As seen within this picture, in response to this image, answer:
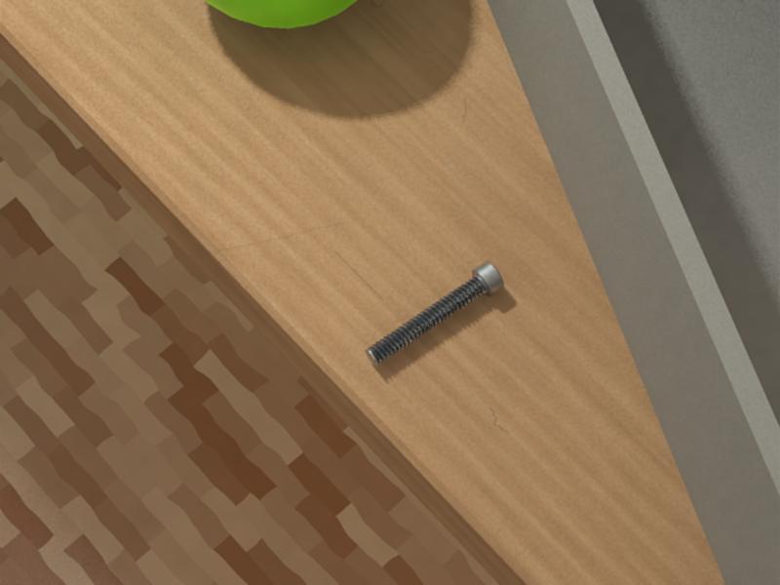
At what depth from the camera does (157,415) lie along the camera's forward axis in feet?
3.999

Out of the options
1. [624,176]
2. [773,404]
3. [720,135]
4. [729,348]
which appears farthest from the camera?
[720,135]

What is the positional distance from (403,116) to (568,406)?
0.339ft

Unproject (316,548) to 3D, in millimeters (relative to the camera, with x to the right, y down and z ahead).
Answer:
(-51, 177, 1178)

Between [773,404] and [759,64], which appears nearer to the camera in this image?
[773,404]

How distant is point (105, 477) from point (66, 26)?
71.4cm

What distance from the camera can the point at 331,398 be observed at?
0.496m

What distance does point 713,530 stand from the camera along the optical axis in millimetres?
449

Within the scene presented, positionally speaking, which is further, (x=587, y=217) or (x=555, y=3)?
(x=587, y=217)

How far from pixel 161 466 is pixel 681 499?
30.78 inches

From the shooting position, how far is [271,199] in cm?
50.1

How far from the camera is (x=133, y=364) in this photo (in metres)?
1.235

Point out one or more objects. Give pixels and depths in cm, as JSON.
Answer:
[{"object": "bolt", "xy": [438, 312], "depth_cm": 47.8}]

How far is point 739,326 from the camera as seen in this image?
480 millimetres

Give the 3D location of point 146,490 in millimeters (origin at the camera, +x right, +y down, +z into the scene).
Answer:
(-171, 139, 1196)

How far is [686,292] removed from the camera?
41.0 cm

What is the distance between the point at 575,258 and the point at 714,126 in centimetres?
6.0

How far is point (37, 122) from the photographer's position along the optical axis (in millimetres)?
1318
